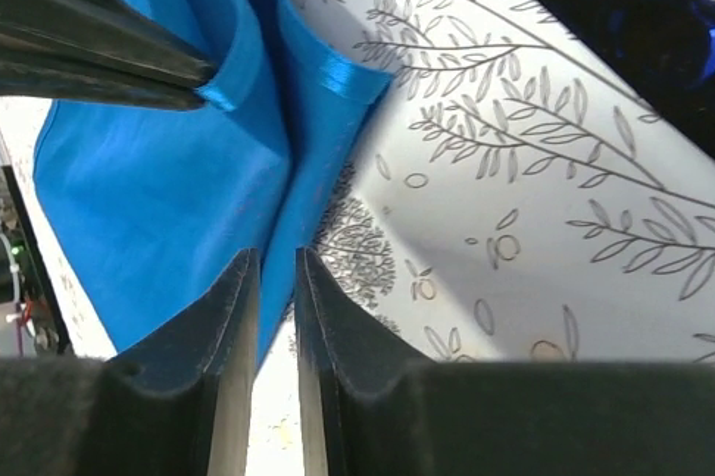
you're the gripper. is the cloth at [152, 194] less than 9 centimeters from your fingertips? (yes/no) No
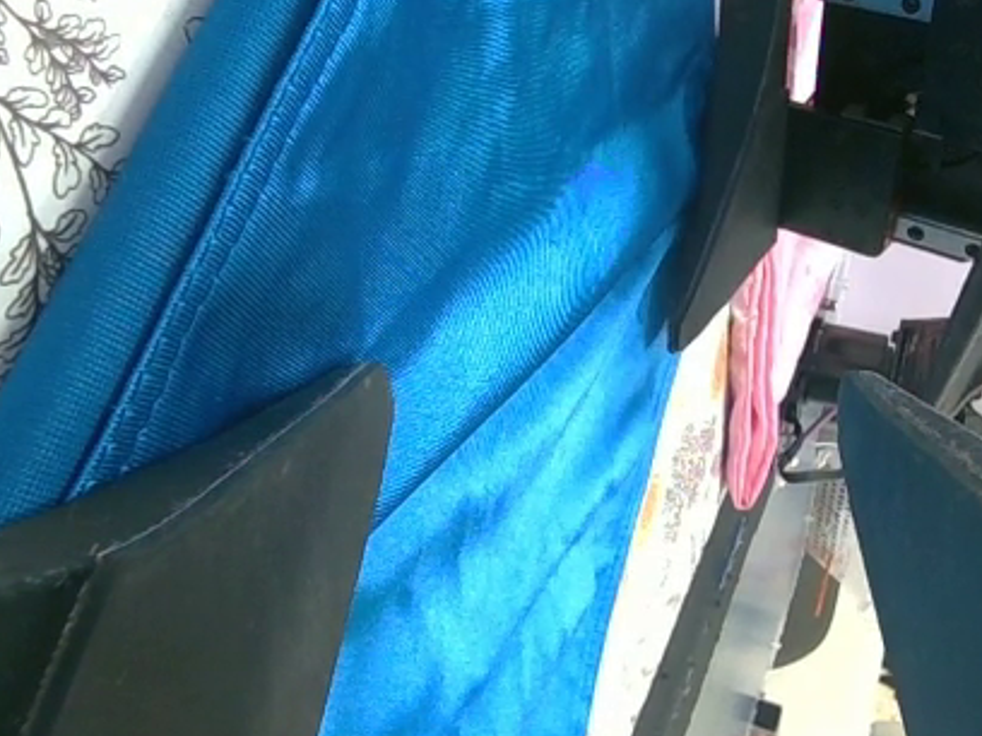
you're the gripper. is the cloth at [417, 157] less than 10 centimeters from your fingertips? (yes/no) Yes
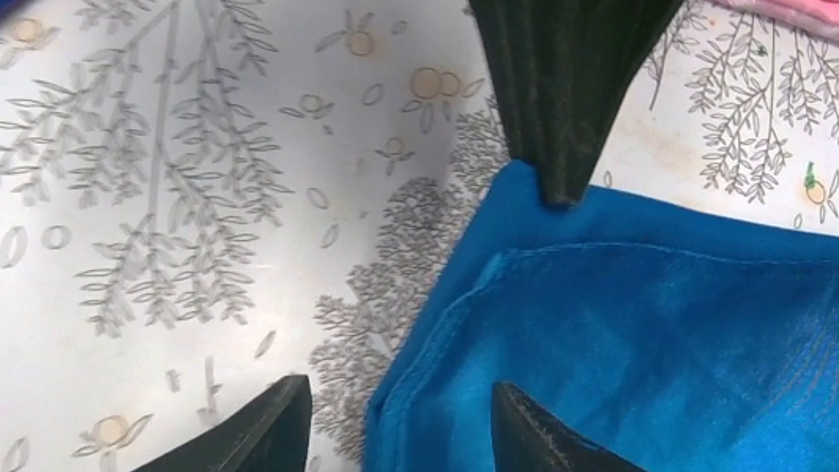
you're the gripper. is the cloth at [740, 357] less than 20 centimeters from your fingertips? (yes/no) Yes
